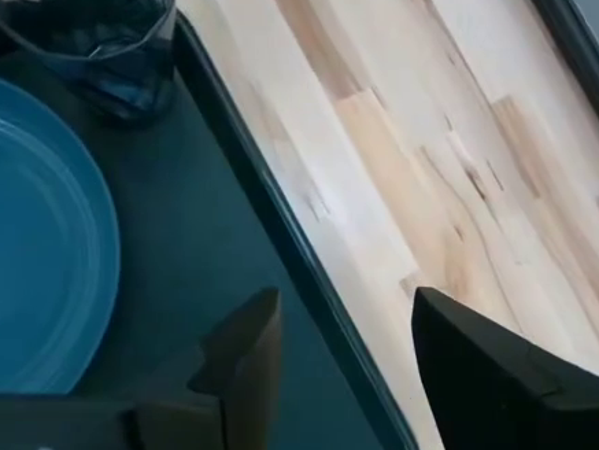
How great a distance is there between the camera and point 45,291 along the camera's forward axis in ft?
0.953

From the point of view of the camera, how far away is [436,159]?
36.7 centimetres

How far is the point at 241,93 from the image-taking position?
34.6 cm

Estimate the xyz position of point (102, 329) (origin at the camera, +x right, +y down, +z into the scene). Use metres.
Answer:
(-0.119, 0.063, 0.266)

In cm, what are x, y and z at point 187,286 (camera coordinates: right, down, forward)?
(-8.0, 4.3, 31.4)

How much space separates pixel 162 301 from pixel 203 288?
0.029 meters

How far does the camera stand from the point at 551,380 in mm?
62

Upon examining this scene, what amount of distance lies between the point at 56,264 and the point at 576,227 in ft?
1.354

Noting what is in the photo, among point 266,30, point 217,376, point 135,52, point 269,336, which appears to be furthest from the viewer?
point 266,30

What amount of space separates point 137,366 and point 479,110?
1.117 feet

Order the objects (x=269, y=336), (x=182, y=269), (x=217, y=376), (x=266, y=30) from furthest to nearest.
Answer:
1. (x=266, y=30)
2. (x=182, y=269)
3. (x=269, y=336)
4. (x=217, y=376)

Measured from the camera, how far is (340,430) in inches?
12.44

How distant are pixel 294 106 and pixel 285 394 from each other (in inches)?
8.59

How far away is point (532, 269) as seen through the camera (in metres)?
0.366

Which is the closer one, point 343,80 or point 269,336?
point 269,336

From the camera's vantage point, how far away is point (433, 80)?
0.379 m

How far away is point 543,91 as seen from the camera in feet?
1.305

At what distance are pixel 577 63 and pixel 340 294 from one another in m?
0.309

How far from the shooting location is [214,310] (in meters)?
0.314

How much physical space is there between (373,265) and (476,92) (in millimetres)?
181

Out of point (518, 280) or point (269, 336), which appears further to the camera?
point (518, 280)

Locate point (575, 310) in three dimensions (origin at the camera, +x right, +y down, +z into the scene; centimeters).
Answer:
(23.2, 7.2, 36.7)

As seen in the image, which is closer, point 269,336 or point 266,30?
point 269,336
